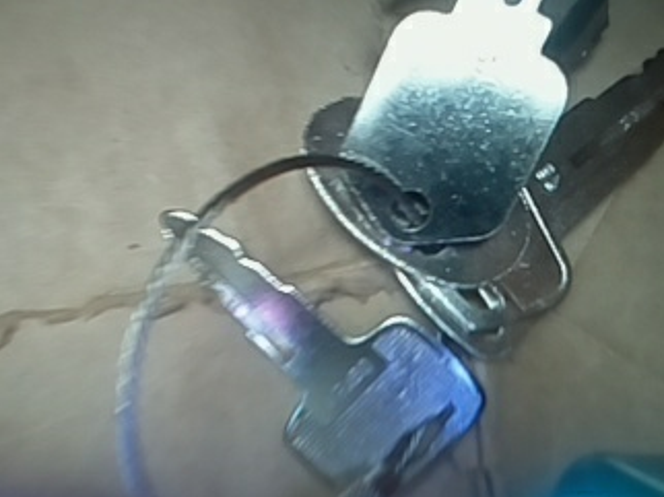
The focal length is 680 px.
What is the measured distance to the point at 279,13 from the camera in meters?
0.102

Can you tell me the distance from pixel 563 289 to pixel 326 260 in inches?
1.36

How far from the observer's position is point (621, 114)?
0.345 feet

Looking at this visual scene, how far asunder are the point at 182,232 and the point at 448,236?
0.036 m

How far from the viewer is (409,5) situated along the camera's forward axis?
0.094 metres

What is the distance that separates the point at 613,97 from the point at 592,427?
1.90 inches

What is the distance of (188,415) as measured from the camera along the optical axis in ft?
0.300

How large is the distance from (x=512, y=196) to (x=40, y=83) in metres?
0.067

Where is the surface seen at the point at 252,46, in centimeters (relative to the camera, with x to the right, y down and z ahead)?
(-1.1, -3.0, 10.1)

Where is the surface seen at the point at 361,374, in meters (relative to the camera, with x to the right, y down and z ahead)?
(0.004, 0.018, 0.096)

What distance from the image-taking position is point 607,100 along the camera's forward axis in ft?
0.344

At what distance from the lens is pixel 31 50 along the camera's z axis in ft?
0.313

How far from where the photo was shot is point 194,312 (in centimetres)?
9.4

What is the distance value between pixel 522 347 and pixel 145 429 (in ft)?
0.179

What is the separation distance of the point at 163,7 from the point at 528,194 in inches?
2.34

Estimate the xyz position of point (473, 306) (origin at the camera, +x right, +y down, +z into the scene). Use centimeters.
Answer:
(2.0, 0.8, 9.9)

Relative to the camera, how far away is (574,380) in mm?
100

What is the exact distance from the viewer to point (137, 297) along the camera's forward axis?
9.3 cm
